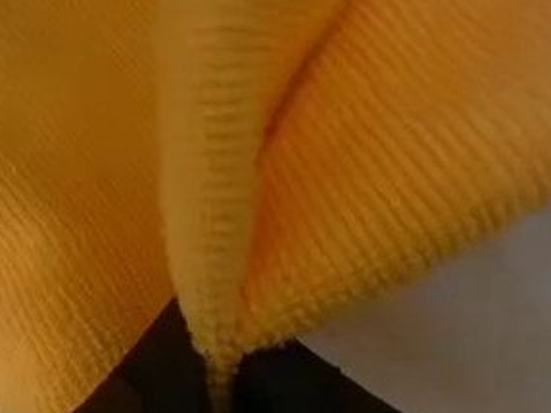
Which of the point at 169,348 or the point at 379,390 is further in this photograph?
the point at 379,390

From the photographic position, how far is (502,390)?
16.0cm

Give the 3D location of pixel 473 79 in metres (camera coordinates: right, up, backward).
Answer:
(0.032, 0.021, -0.110)

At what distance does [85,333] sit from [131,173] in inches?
1.43

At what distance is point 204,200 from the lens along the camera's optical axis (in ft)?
0.31

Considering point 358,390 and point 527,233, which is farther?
point 527,233

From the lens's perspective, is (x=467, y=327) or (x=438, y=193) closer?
(x=438, y=193)

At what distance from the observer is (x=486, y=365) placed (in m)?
0.16

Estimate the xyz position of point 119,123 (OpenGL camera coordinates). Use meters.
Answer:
(-0.035, 0.018, -0.135)

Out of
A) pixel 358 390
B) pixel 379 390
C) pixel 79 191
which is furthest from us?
pixel 379 390

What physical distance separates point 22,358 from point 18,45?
0.07 m

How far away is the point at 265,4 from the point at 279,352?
5.8 centimetres

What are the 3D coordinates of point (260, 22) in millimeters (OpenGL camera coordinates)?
(-3, 31, -105)

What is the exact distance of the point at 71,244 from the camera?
11.5 centimetres

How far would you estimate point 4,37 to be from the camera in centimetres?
13.5

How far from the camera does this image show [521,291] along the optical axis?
164 mm

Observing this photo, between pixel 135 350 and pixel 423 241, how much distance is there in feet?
0.16

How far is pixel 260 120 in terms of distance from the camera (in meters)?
0.10

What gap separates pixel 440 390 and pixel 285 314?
8.4 centimetres

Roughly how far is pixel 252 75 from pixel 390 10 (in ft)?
0.11

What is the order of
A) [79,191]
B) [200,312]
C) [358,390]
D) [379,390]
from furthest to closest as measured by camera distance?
[379,390] → [79,191] → [200,312] → [358,390]

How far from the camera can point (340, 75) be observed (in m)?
0.11

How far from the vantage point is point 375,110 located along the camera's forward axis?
0.11 meters
